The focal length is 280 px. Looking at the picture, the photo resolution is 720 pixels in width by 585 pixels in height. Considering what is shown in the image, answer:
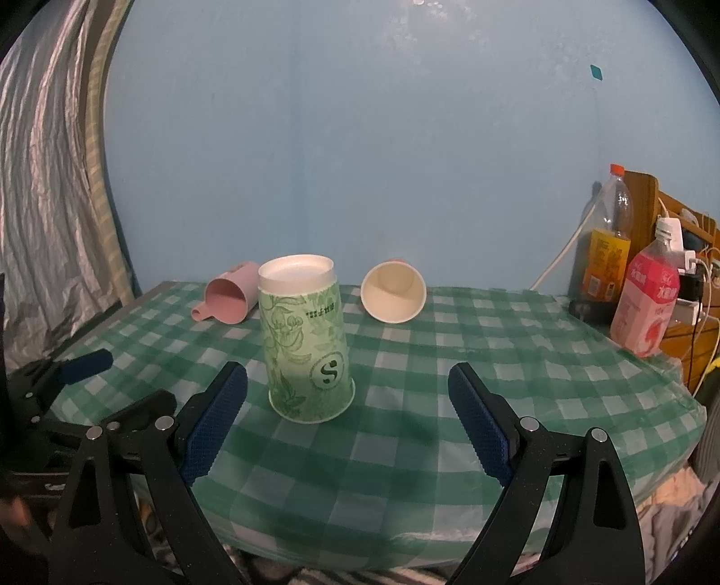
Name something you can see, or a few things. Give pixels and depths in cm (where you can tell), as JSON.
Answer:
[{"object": "pale blue wall", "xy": [360, 135], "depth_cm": 38.9}, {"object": "silvery curtain", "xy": [45, 180]}, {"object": "green paper cup", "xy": [306, 342], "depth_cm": 19.8}, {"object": "cream paper cup", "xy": [393, 292], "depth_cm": 43.5}, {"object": "orange cap", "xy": [617, 170]}, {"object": "pink bottle", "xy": [648, 297]}]

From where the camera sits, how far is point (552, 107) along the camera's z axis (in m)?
0.297

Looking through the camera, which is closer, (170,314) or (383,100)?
(383,100)

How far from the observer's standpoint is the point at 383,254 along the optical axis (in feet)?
1.532

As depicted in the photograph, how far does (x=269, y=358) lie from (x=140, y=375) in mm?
211

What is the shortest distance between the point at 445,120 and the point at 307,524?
509 mm

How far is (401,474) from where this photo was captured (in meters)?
0.174

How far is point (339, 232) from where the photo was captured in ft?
1.520

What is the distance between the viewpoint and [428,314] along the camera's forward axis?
0.400 meters

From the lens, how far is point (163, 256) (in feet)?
1.781

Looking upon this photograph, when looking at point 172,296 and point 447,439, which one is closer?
point 447,439

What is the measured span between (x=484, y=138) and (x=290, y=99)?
32.5cm

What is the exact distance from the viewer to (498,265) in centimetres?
43.9

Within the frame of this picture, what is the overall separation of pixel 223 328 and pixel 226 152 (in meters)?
0.317

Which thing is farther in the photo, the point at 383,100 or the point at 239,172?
the point at 239,172

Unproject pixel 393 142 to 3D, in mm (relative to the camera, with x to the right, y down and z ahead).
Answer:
(67, -235, 386)

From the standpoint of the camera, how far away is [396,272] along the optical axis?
15.34 inches

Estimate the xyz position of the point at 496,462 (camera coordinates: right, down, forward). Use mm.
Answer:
(44, 51, 63)
